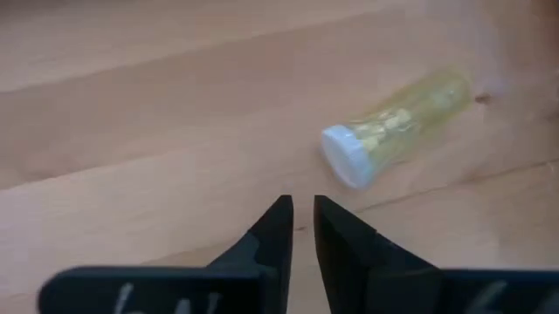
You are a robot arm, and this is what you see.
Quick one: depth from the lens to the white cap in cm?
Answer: 12.0
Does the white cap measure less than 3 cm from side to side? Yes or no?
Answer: Yes.
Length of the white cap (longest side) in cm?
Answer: 3.0
